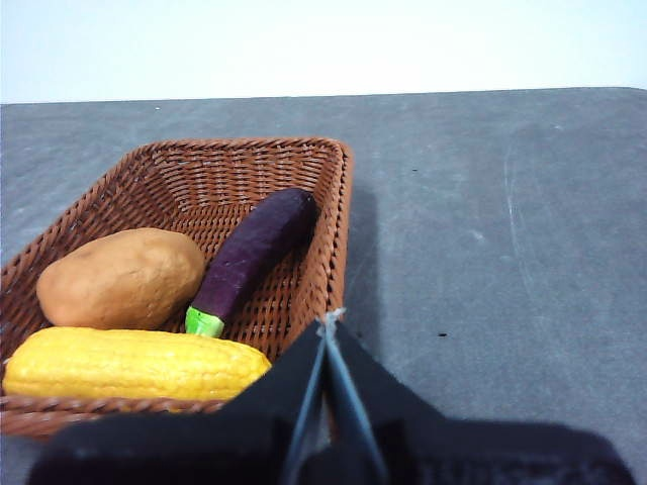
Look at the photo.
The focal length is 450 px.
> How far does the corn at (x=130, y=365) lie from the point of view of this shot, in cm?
21.4
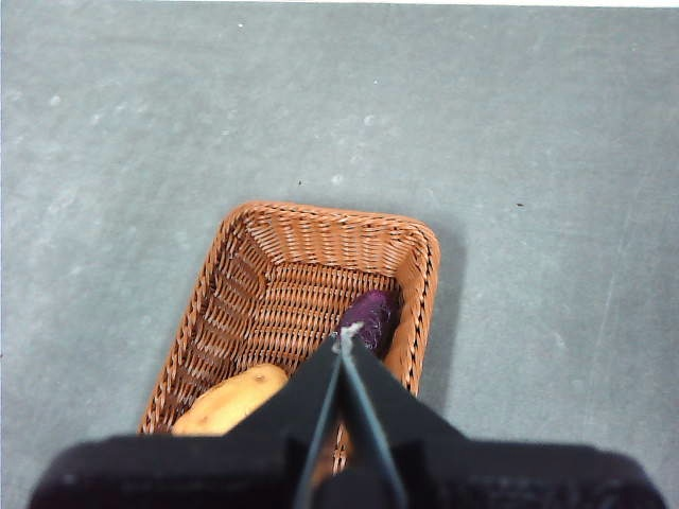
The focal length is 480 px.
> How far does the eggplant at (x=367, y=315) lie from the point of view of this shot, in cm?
38.5
